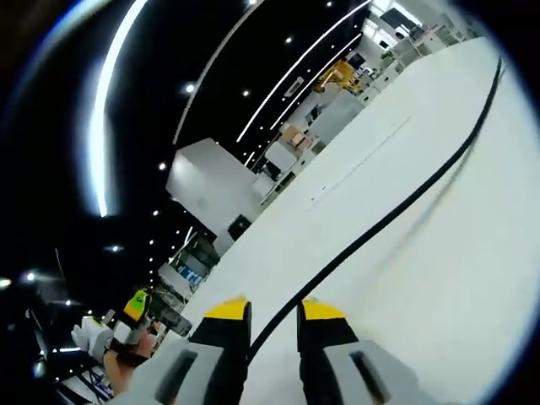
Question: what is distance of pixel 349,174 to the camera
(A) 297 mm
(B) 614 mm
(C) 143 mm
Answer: (A)

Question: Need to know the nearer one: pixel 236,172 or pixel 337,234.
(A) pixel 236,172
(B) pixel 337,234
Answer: (B)

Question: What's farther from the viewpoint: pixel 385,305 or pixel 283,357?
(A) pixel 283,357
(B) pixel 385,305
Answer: (A)

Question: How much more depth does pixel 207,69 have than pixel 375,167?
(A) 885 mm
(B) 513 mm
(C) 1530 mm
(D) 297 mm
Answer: (C)

